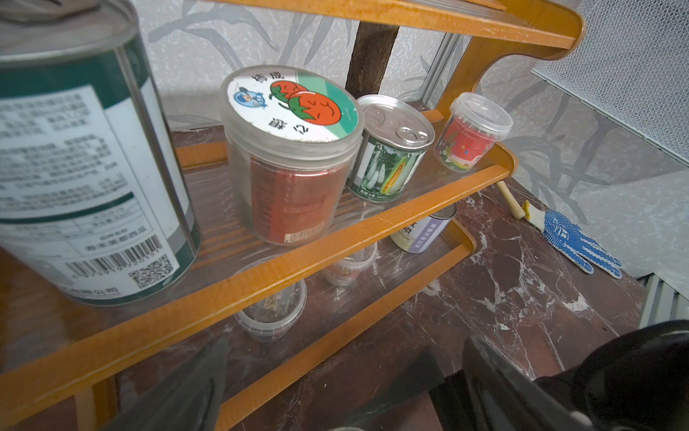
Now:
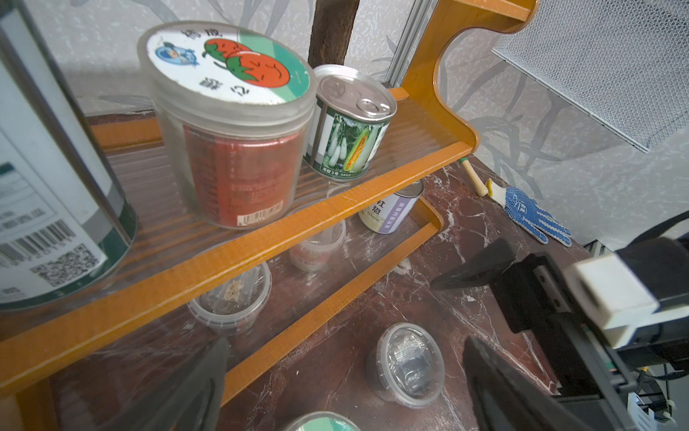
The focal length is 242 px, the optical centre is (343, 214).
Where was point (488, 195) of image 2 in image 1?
[525, 218]
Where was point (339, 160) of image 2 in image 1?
[377, 183]
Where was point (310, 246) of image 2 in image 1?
[343, 263]
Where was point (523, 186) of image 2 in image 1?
[564, 210]
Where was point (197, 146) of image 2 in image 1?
[260, 174]
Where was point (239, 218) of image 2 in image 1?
[286, 236]
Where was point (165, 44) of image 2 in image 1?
[240, 89]
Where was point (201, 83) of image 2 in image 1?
[270, 123]
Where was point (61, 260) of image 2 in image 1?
[149, 267]
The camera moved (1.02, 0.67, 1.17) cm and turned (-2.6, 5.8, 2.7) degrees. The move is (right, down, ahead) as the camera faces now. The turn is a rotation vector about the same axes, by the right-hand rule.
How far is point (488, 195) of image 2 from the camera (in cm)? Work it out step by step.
Same point in image 1: (525, 218)
Lens distortion: small
Corrected for the turn = (525, 218) rotated by (2.6, -5.8, -2.7) degrees = (489, 200)
Parallax in y = 200 − 195 = 5 px, too small to triangulate
Depth ≈ 57.5 cm
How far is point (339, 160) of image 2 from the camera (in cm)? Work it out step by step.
Same point in image 1: (377, 183)
Lens distortion: small
Corrected for the turn = (377, 183) rotated by (2.6, -5.8, -2.7) degrees = (351, 171)
Parallax in x = 351 − 339 = 12 px
Pixels from centre = 351 − 343 = 8 px
Depth = (focal length × move right − pixels from centre × move ahead) / parallax = (242 × 1.02 − 8 × 1.17) / 12 = (246.84 − 9.36) / 12 = 237.48 / 12 = 19.8 cm
